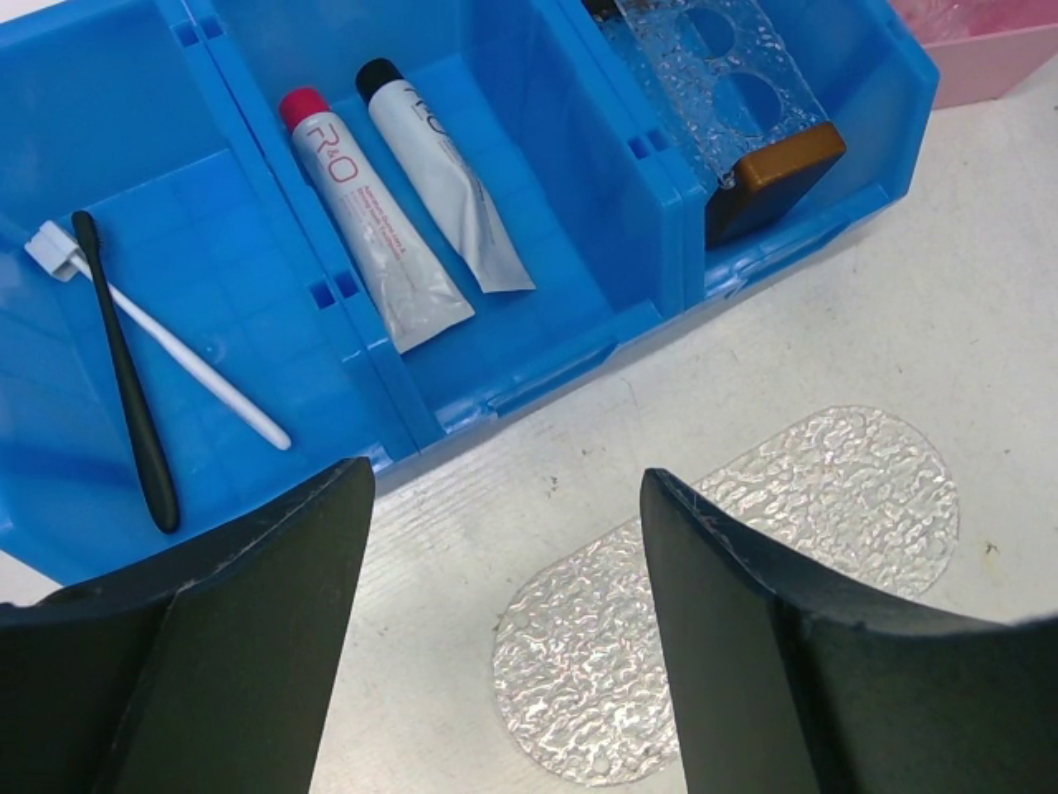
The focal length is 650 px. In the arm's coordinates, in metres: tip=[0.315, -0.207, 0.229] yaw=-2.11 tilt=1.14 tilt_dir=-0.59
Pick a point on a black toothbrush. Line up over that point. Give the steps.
Black toothbrush: pixel (152, 467)
Going straight down, the gripper lands at: (480, 530)
Error right in the image ≈ -0.169 m
Error up in the image ≈ 0.028 m
Image right, in the arm's axes = (cos(yaw), sin(yaw)) = (cos(-2.11), sin(-2.11)) = (-0.513, -0.858)
Image up, in the arm's axes = (-sin(yaw), cos(yaw)) = (0.858, -0.513)
Move = error right * image right + error up * image up = -0.169 * (-0.513, -0.858) + 0.028 * (0.858, -0.513) = (0.111, 0.131) m
New position = tip + move = (0.315, -0.207) + (0.111, 0.131) = (0.426, -0.076) m
Length of the move = sqrt(0.111^2 + 0.131^2) = 0.172 m
Lined up to begin with (within 0.02 m)? 0.172 >= 0.02, so no
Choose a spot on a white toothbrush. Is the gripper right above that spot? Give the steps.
White toothbrush: pixel (53, 248)
Going straight down, the gripper lands at: (480, 530)
Error right in the image ≈ -0.233 m
Error up in the image ≈ 0.142 m
Image right, in the arm's axes = (cos(yaw), sin(yaw)) = (cos(-2.11), sin(-2.11)) = (-0.513, -0.858)
Image up, in the arm's axes = (-sin(yaw), cos(yaw)) = (0.858, -0.513)
Move = error right * image right + error up * image up = -0.233 * (-0.513, -0.858) + 0.142 * (0.858, -0.513) = (0.241, 0.127) m
New position = tip + move = (0.315, -0.207) + (0.241, 0.127) = (0.556, -0.080) m
Length of the move = sqrt(0.241^2 + 0.127^2) = 0.272 m
Lined up (within 0.02 m)? 0.272 >= 0.02, so no
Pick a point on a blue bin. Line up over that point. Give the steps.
Blue bin: pixel (141, 119)
Going straight down, the gripper lands at: (480, 530)
Error right in the image ≈ -0.182 m
Error up in the image ≈ 0.200 m
Image right, in the arm's axes = (cos(yaw), sin(yaw)) = (cos(-2.11), sin(-2.11)) = (-0.513, -0.858)
Image up, in the arm's axes = (-sin(yaw), cos(yaw)) = (0.858, -0.513)
Move = error right * image right + error up * image up = -0.182 * (-0.513, -0.858) + 0.200 * (0.858, -0.513) = (0.265, 0.054) m
New position = tip + move = (0.315, -0.207) + (0.265, 0.054) = (0.580, -0.153) m
Length of the move = sqrt(0.265^2 + 0.054^2) = 0.270 m
Lined up to begin with (within 0.02 m)? 0.270 >= 0.02, so no
